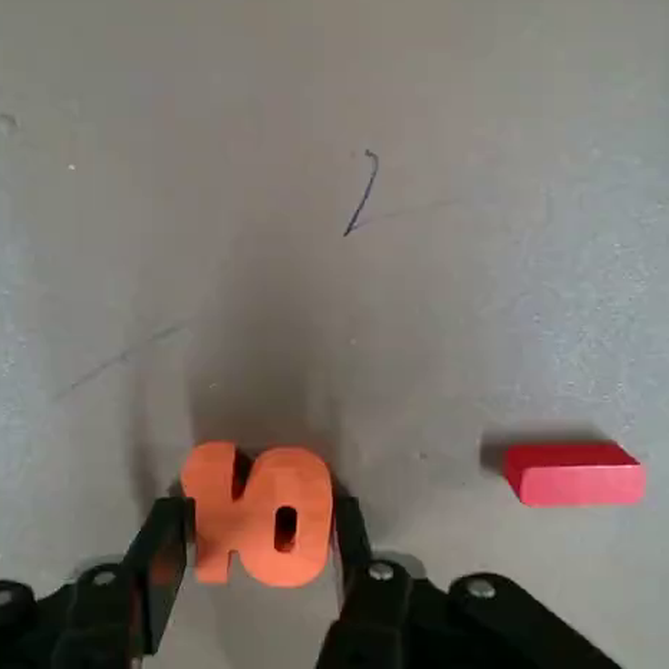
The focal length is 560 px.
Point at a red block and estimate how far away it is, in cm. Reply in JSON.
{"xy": [546, 474], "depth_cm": 14.4}
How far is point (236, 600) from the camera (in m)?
0.17
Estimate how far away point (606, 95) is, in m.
0.13
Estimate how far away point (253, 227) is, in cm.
13.7
